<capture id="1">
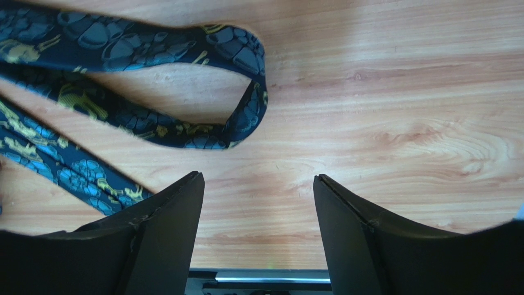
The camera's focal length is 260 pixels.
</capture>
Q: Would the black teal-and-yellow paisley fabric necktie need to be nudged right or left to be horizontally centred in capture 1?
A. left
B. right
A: B
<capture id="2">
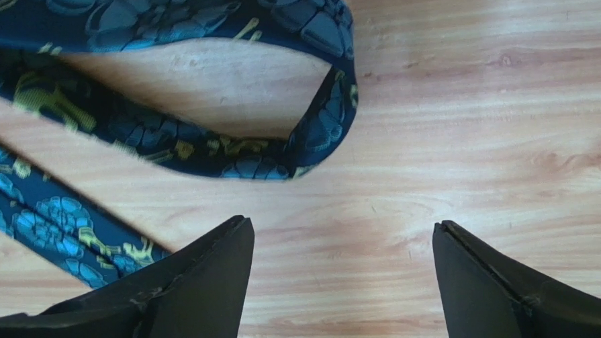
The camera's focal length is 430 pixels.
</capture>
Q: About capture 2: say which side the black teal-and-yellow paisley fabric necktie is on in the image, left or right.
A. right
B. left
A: B
